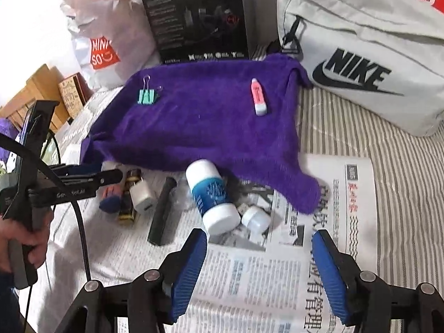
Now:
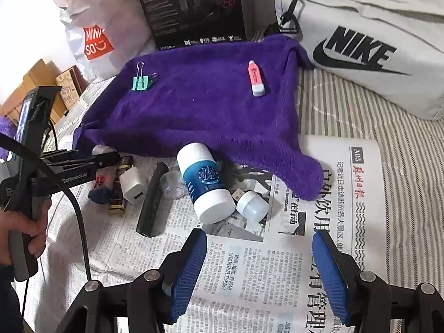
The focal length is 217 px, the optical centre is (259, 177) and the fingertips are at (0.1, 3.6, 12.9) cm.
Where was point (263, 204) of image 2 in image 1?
[265, 217]
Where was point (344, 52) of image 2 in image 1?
[342, 73]
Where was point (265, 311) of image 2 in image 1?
[268, 313]
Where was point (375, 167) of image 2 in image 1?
[368, 184]
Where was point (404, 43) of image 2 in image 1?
[399, 65]
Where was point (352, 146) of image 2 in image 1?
[347, 164]
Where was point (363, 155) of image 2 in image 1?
[357, 172]
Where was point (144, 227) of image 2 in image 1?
[155, 237]
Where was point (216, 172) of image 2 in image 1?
[223, 187]
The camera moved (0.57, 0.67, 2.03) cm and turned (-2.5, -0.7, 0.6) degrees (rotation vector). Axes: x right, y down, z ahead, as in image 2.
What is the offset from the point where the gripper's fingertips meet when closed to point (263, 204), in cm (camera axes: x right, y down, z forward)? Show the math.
In image 1: (265, 217)
Lens distortion: small
With the camera's turn undone = (265, 217) rotated by (2.5, 0.7, -0.6) degrees = (268, 207)
Parallax in x = 268 − 263 = 5 px, too small to triangulate
Depth ≈ 18.7 cm
Right of the camera = (x − centre x) × depth ÷ focal length = (263 − 259) × 18.7 ÷ 217 = 0.3 cm
Down from the camera = (y − centre y) × depth ÷ focal length = (204 − 177) × 18.7 ÷ 217 = 2.3 cm
From the fingertips = (right, down, depth) − fingertips = (0.3, 2.3, 18.7) − (0.1, 3.6, 12.9) = (0.2, -1.3, 5.8) cm
Between the fingers? no
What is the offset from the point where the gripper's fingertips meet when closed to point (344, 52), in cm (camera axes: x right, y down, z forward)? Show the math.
In image 1: (342, 73)
Lens distortion: too large to triangulate
Depth ≈ 24.2 cm
Right of the camera ≈ 11.4 cm
Down from the camera ≈ -16.9 cm
From the fingertips = (right, down, depth) − fingertips = (11.4, -16.9, 24.2) − (0.1, 3.6, 12.9) = (11.3, -20.5, 11.3) cm
Between the fingers? no
